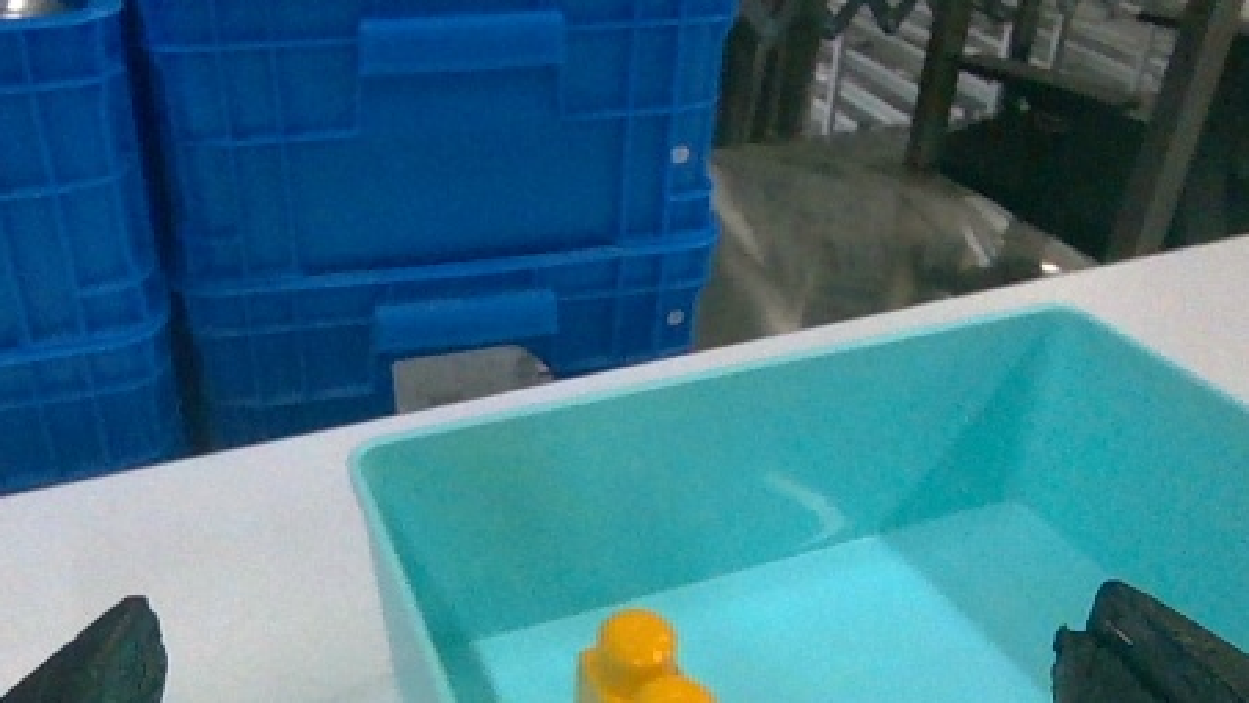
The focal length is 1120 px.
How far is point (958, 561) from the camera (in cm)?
47.9
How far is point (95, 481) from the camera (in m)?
0.535
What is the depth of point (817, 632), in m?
0.442
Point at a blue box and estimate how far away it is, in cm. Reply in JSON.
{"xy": [412, 119], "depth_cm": 58.4}
